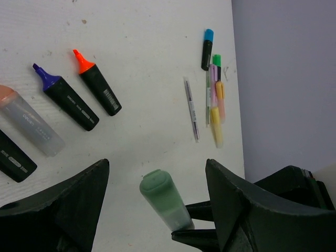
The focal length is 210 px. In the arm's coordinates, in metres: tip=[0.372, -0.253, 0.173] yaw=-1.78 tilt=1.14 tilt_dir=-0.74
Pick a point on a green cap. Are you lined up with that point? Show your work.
Green cap: at (158, 190)
Going straight down, the gripper lands at: (65, 151)
Offset right in the picture ≈ -0.006 m (as if seen from straight overhead; perspective puts the point's pixel right of the landing spot)
Offset up in the picture ≈ -0.020 m
Picture right, in the arm's axes = (cos(yaw), sin(yaw)) = (cos(-1.78), sin(-1.78)) = (-0.208, -0.978)
Picture up, in the arm's axes = (-sin(yaw), cos(yaw)) = (0.978, -0.208)
Move = offset right * picture right + offset up * picture up = -0.006 * (-0.208, -0.978) + (-0.020) * (0.978, -0.208) = (-0.018, 0.010) m
Goal = tip + move = (0.372, -0.253) + (-0.018, 0.010) = (0.354, -0.243) m
Length of the move = sqrt((-0.018)^2 + 0.010^2) = 0.021 m
Lined up (within 0.02 m)? 0.021 >= 0.02, so no
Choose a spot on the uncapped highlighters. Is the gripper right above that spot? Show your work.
Uncapped highlighters: at (97, 92)
Going straight down, the gripper lands at: (65, 151)
Offset right in the picture ≈ 0.034 m
Offset up in the picture ≈ 0.080 m
Picture right, in the arm's axes = (cos(yaw), sin(yaw)) = (cos(-1.78), sin(-1.78)) = (-0.208, -0.978)
Picture up, in the arm's axes = (-sin(yaw), cos(yaw)) = (0.978, -0.208)
Move = offset right * picture right + offset up * picture up = 0.034 * (-0.208, -0.978) + 0.080 * (0.978, -0.208) = (0.071, -0.050) m
Goal = tip + move = (0.372, -0.253) + (0.071, -0.050) = (0.443, -0.303) m
Length of the move = sqrt(0.071^2 + (-0.050)^2) = 0.087 m
Lined up (within 0.02 m)? 0.087 >= 0.02, so no
